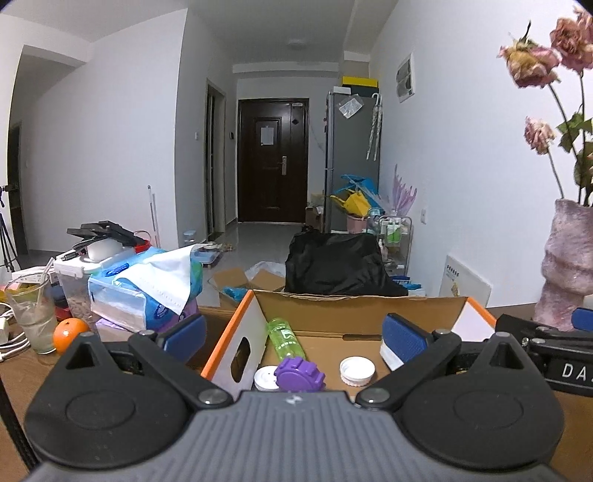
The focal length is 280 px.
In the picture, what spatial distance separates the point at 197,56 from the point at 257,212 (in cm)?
273.1

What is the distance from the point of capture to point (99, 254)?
1.052 ft

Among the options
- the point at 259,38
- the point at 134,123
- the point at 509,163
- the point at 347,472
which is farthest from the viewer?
the point at 259,38

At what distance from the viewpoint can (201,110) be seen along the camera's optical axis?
278.2 centimetres

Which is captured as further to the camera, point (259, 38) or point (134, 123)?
point (259, 38)

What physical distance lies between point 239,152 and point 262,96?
1.027 metres

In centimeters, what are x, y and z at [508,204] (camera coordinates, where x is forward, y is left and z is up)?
(80.1, -79.4, 15.9)

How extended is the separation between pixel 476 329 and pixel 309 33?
3.645m

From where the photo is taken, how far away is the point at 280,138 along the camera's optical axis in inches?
168.12

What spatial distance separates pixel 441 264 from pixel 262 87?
3994 millimetres

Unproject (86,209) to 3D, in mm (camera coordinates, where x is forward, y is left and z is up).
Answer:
(2383, 2273, 414)

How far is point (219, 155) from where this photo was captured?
3.647m

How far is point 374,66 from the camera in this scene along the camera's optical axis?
8.556ft

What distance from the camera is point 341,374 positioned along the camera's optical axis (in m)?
0.294

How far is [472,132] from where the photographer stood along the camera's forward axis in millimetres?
1001

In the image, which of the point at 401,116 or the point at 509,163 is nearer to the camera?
the point at 509,163

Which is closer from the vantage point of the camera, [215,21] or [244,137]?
[215,21]

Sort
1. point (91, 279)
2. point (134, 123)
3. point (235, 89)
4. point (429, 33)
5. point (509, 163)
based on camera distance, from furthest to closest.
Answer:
point (235, 89) > point (134, 123) > point (429, 33) > point (509, 163) > point (91, 279)

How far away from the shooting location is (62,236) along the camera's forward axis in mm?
2472

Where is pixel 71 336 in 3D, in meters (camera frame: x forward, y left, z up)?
(0.260, 0.292, -0.115)

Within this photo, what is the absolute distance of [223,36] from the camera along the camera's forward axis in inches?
105.99

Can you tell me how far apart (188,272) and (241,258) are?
104.06 inches

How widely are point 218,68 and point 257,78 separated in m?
1.004
